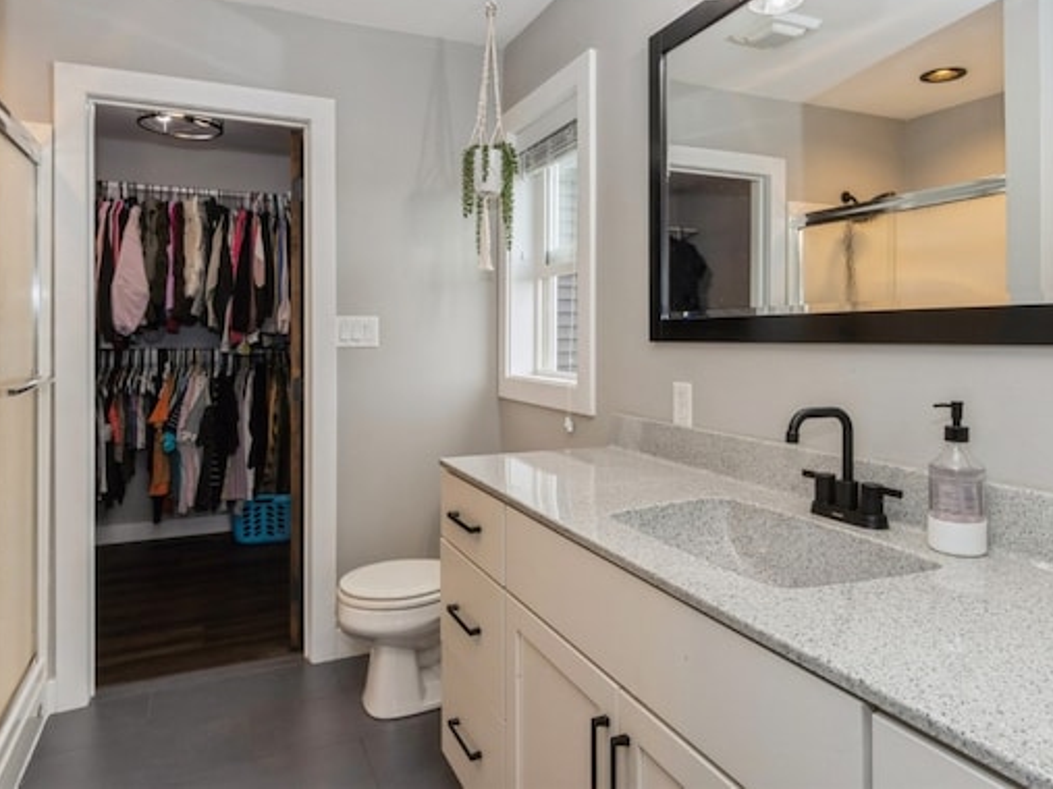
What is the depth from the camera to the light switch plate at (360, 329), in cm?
268.9
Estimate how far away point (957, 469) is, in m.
1.106
